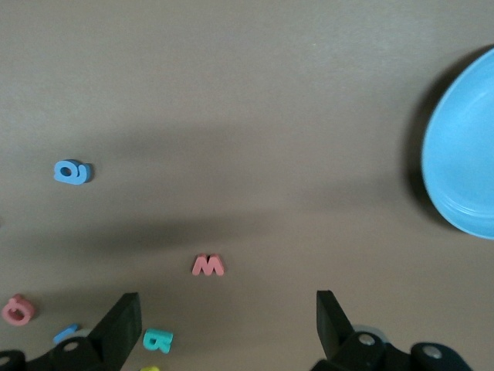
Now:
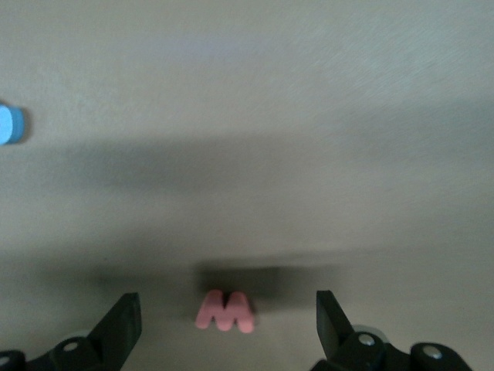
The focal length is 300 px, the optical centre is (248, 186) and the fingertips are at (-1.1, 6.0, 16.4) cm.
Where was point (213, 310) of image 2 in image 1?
[202, 264]
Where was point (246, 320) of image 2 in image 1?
[219, 268]
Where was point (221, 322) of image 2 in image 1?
[206, 271]
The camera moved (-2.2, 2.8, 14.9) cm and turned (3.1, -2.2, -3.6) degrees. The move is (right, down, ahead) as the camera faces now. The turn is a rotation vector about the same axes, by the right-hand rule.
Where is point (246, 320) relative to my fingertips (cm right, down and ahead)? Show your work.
In image 1: (219, 268)
Lens distortion: small
Without the rotation = (219, 268) rotated by (-3.1, 2.2, 3.6) degrees = (225, 284)
Shift in y = 284 - 320 = -36 px
Pixels from centre = 284 - 186 = 98 px
Depth = (focal length * move down - pixels from centre * move ahead) / shift = (300 * 2.8 - 98 * 14.9) / (-36) = (840 - 1460.2) / (-36) = -620.2 / (-36) = 17.2 cm
Right of the camera = (x - centre x) * depth / focal length = (246 - 248) * 17.2 / 300 = -0.1 cm
Down from the camera = (y - centre y) * depth / focal length = (320 - 186) * 17.2 / 300 = 7.7 cm
Offset = (right, down, depth) - fingertips = (-0.1, 7.7, 17.2) - (-1.1, 6.0, 16.4) = (1.0, 1.7, 0.8) cm
Between the fingers? no
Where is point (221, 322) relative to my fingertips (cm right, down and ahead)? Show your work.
In image 1: (206, 271)
Lens distortion: small
Without the rotation = (206, 271) rotated by (-3.1, 2.2, 3.6) degrees = (211, 286)
Shift in y = 286 - 322 = -36 px
Pixels from centre = 286 - 186 = 100 px
Depth = (focal length * move down - pixels from centre * move ahead) / shift = (300 * 2.8 - 100 * 14.9) / (-36) = (840 - 1490) / (-36) = -650 / (-36) = 18.1 cm
Right of the camera = (x - centre x) * depth / focal length = (221 - 248) * 18.1 / 300 = -1.6 cm
Down from the camera = (y - centre y) * depth / focal length = (322 - 186) * 18.1 / 300 = 8.2 cm
Offset = (right, down, depth) - fingertips = (-1.6, 8.2, 18.1) - (-1.1, 6.0, 16.4) = (-0.5, 2.2, 1.7) cm
Between the fingers? no
